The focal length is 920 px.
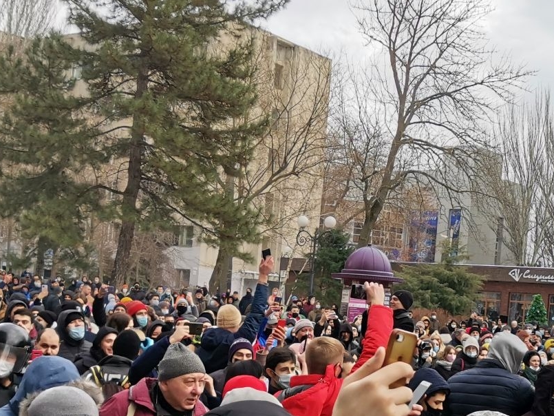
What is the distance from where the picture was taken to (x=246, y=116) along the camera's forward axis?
2827cm

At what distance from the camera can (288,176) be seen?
1241 inches

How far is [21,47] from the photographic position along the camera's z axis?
39182mm

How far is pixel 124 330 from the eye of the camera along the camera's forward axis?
8.56 metres

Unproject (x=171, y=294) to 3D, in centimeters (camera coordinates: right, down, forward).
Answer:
(-304, 252, 2669)

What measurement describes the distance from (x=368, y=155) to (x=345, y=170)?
173 inches

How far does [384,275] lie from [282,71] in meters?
44.1

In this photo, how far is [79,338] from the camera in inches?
355

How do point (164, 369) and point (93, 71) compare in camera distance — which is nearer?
point (164, 369)

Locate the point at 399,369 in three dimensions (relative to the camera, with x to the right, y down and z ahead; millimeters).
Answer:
(183, 240, 1347)

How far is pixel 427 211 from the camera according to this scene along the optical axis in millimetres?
49532

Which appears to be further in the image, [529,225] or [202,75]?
[529,225]

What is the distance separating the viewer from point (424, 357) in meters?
11.6

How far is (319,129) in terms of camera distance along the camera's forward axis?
3491 centimetres

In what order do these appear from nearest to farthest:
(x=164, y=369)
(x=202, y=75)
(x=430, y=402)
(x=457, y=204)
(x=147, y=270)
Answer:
1. (x=164, y=369)
2. (x=430, y=402)
3. (x=202, y=75)
4. (x=457, y=204)
5. (x=147, y=270)

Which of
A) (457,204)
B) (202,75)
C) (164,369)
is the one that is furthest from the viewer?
(457,204)

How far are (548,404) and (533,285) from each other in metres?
37.1

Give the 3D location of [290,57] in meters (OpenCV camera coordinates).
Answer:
(0.90, -9.05, 57.42)

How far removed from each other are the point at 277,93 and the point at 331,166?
166 inches

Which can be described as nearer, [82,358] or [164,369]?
[164,369]

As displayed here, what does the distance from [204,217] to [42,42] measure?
702cm

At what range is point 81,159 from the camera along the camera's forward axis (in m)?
27.9

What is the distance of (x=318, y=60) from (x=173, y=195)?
27332 millimetres
